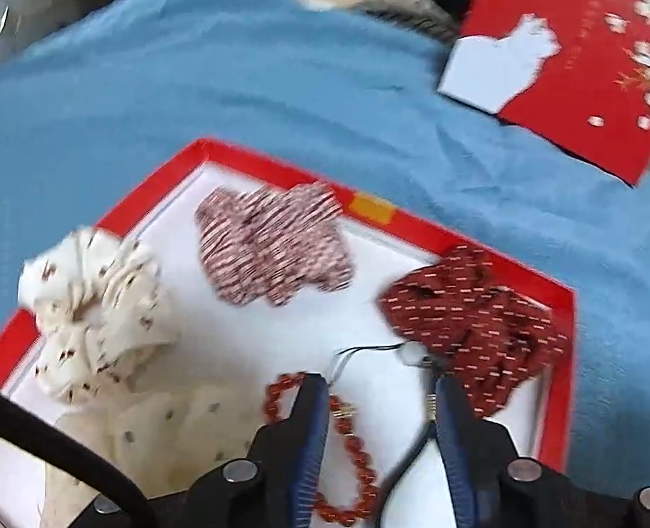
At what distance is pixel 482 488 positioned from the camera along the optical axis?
0.235 ft

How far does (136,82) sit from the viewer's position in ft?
1.255

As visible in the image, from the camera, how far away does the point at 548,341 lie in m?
0.199

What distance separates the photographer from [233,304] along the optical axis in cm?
22.9

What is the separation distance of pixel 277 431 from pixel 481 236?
231mm

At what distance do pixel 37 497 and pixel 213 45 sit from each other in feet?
1.478

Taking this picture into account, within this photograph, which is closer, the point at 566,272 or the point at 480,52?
the point at 566,272

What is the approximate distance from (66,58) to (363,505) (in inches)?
21.09

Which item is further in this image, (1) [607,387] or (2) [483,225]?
(2) [483,225]

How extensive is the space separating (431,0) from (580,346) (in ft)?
1.580

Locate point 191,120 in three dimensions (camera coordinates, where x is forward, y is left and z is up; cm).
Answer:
(34.2, 11.4, 11.8)

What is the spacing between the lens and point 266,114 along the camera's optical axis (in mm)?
353

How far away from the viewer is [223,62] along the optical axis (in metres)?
0.413

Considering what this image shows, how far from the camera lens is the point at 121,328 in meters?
0.169

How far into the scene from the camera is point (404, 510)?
17.0cm

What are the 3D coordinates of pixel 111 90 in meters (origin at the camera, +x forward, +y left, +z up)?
(0.372, 0.215, 0.168)

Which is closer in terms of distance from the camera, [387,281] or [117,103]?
[387,281]

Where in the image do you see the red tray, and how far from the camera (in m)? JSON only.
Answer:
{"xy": [559, 410], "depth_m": 0.188}
